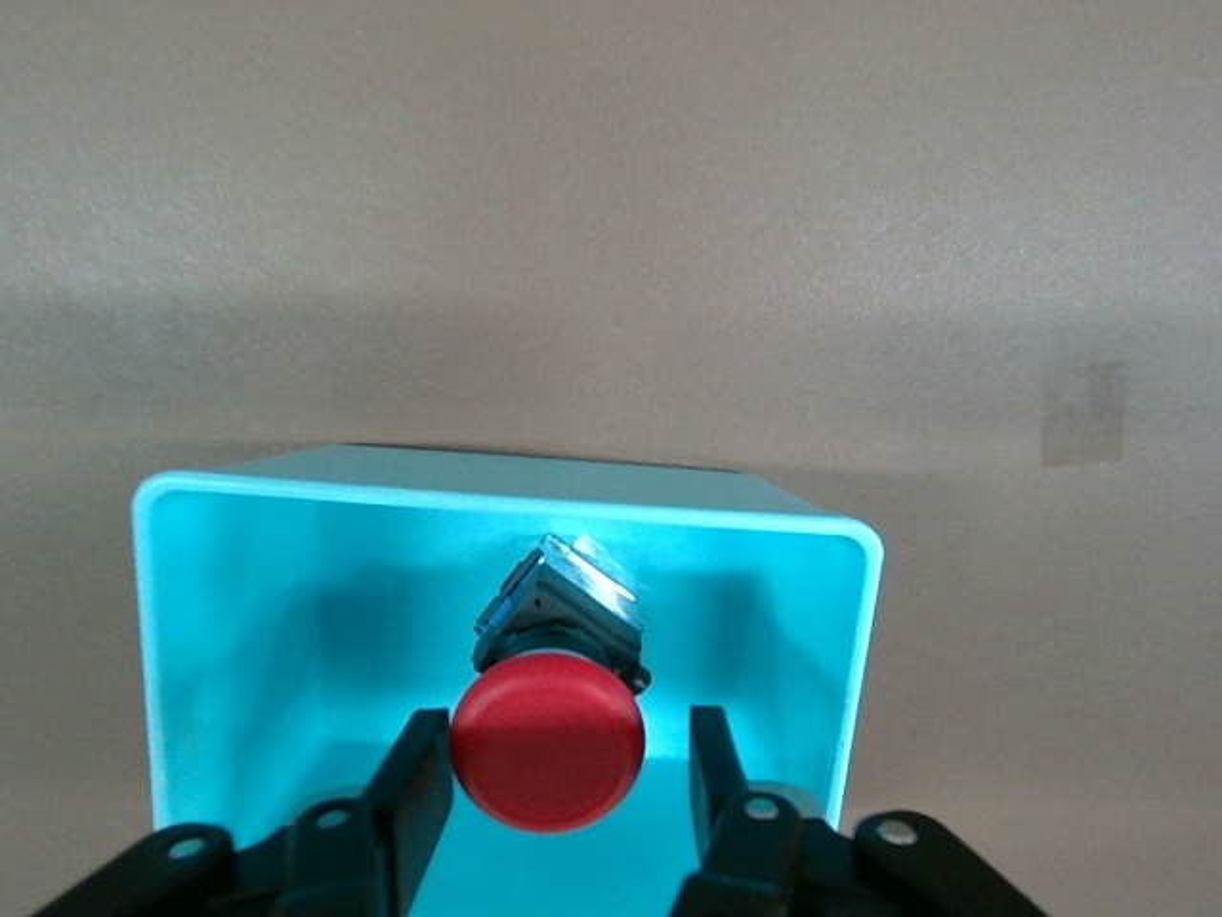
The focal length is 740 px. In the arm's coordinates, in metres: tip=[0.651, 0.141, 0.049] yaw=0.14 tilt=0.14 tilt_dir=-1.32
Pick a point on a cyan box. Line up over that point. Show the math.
Cyan box: pixel (201, 631)
Where the gripper would land: (570, 746)
Gap right in the image ≈ -0.080 m
Gap up in the image ≈ 0.029 m
Image right, in the arm's axes = (cos(yaw), sin(yaw)) = (cos(0.14), sin(0.14)) = (0.990, 0.140)
Image up, in the arm's axes = (-sin(yaw), cos(yaw)) = (-0.140, 0.990)
Move = gap right · image right + gap up · image up = -0.080 · (0.990, 0.140) + 0.029 · (-0.140, 0.990) = (-0.083, 0.018) m
Target = tip + move = (0.651, 0.141) + (-0.083, 0.018) = (0.568, 0.159) m
Distance to move = √((-0.083)² + 0.018²) = 0.085 m
Lined up before moving (within 0.02 m)? 0.085 ≥ 0.02, so no
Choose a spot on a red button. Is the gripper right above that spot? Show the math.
Red button: pixel (547, 744)
Where the gripper would land: (570, 746)
Gap right in the image ≈ -0.004 m
Gap up in the image ≈ 0.014 m
Image right, in the arm's axes = (cos(yaw), sin(yaw)) = (cos(0.14), sin(0.14)) = (0.990, 0.140)
Image up, in the arm's axes = (-sin(yaw), cos(yaw)) = (-0.140, 0.990)
Move = gap right · image right + gap up · image up = -0.004 · (0.990, 0.140) + 0.014 · (-0.140, 0.990) = (-0.006, 0.013) m
Target = tip + move = (0.651, 0.141) + (-0.006, 0.013) = (0.645, 0.154) m
Distance to move = √((-0.006)² + 0.013²) = 0.014 m
Lined up (within 0.02 m)? 0.014 < 0.02, so yes
